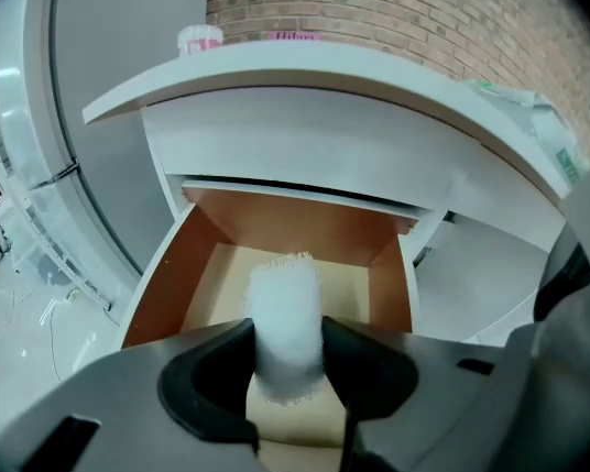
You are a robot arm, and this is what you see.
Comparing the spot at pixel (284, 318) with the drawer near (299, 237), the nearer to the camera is the spot at pixel (284, 318).
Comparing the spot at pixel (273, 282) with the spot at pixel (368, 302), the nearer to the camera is the spot at pixel (273, 282).
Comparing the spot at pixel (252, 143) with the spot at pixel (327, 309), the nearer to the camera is the spot at pixel (252, 143).
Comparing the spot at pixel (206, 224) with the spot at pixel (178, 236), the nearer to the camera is the spot at pixel (178, 236).
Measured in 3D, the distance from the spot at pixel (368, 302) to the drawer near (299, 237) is 15 centimeters.
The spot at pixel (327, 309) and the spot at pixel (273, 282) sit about 17 centimeters from each other.
